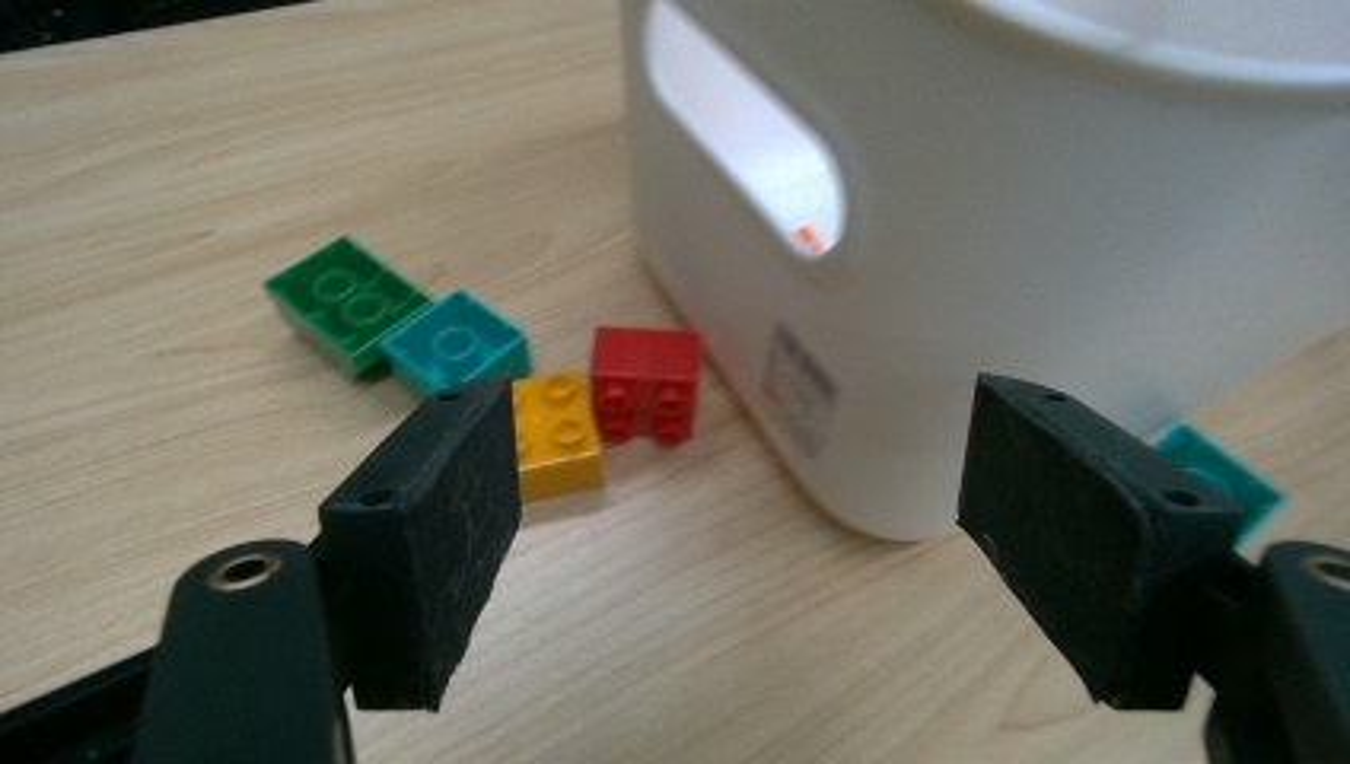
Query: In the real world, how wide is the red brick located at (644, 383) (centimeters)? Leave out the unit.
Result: 3.0
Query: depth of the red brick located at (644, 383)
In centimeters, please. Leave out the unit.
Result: 19.8
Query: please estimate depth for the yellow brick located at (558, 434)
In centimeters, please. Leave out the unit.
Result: 19.3
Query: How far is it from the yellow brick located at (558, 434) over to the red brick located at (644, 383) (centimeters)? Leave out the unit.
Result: 2.8
